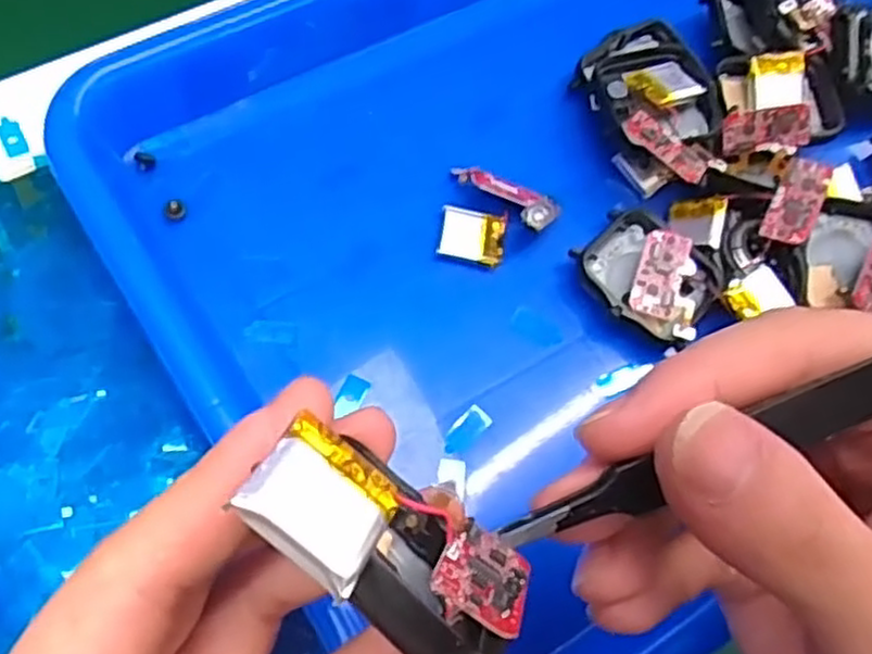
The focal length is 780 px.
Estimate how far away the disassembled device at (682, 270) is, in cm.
26.2
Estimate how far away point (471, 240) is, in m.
0.265
